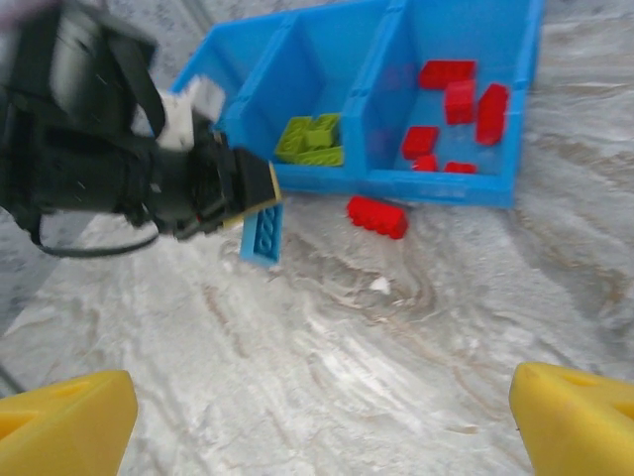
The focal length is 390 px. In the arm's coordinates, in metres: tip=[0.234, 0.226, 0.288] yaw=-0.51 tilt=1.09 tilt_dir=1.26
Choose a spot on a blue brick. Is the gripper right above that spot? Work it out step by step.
Blue brick: at (261, 248)
Spot straight below the gripper: (450, 467)
Gap right in the image: about -0.119 m
Gap up in the image: about 0.170 m
Image right, in the arm's axes = (cos(yaw), sin(yaw)) = (cos(-0.51), sin(-0.51)) = (0.873, -0.488)
Image up, in the arm's axes = (-sin(yaw), cos(yaw)) = (0.488, 0.873)
Move = gap right * image right + gap up * image up = -0.119 * (0.873, -0.488) + 0.170 * (0.488, 0.873) = (-0.021, 0.206) m
Goal = tip + move = (0.234, 0.226) + (-0.021, 0.206) = (0.213, 0.432) m
Distance to move = sqrt((-0.021)^2 + 0.206^2) = 0.207 m
Lined up (within 0.02 m)? 0.207 >= 0.02, so no
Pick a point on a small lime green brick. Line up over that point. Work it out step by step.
Small lime green brick: at (291, 144)
Spot straight below the gripper: (450, 467)
Gap right in the image: about -0.121 m
Gap up in the image: about 0.369 m
Image right, in the arm's axes = (cos(yaw), sin(yaw)) = (cos(-0.51), sin(-0.51)) = (0.873, -0.488)
Image up, in the arm's axes = (-sin(yaw), cos(yaw)) = (0.488, 0.873)
Move = gap right * image right + gap up * image up = -0.121 * (0.873, -0.488) + 0.369 * (0.488, 0.873) = (0.074, 0.381) m
Goal = tip + move = (0.234, 0.226) + (0.074, 0.381) = (0.308, 0.607) m
Distance to move = sqrt(0.074^2 + 0.381^2) = 0.388 m
Already lined up (within 0.02 m)? 0.388 >= 0.02, so no
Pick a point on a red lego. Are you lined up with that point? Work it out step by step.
Red lego: at (379, 217)
Spot straight below the gripper: (450, 467)
Gap right in the image: about -0.022 m
Gap up in the image: about 0.225 m
Image right, in the arm's axes = (cos(yaw), sin(yaw)) = (cos(-0.51), sin(-0.51)) = (0.873, -0.488)
Image up, in the arm's axes = (-sin(yaw), cos(yaw)) = (0.488, 0.873)
Move = gap right * image right + gap up * image up = -0.022 * (0.873, -0.488) + 0.225 * (0.488, 0.873) = (0.091, 0.207) m
Goal = tip + move = (0.234, 0.226) + (0.091, 0.207) = (0.325, 0.433) m
Distance to move = sqrt(0.091^2 + 0.207^2) = 0.226 m
Lined up (within 0.02 m)? 0.226 >= 0.02, so no
